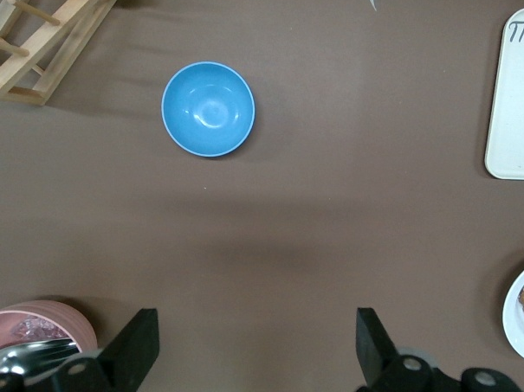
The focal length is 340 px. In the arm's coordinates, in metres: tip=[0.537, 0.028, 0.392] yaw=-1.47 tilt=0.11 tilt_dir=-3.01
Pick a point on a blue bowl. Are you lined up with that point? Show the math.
Blue bowl: at (209, 111)
Spot straight below the gripper: (272, 178)
Offset right in the picture ≈ -0.096 m
Offset up in the picture ≈ 0.109 m
Picture right, in the arm's axes = (cos(yaw), sin(yaw)) = (cos(-1.47), sin(-1.47)) = (0.101, -0.995)
Picture up, in the arm's axes = (-sin(yaw), cos(yaw)) = (0.995, 0.101)
Move = offset right × picture right + offset up × picture up = -0.096 × (0.101, -0.995) + 0.109 × (0.995, 0.101) = (0.099, 0.107) m
Target = tip + move = (0.537, 0.028) + (0.099, 0.107) = (0.636, 0.135) m
Length of the move = √(0.099² + 0.107²) = 0.146 m
Lined up (within 0.02 m)? 0.146 ≥ 0.02, so no
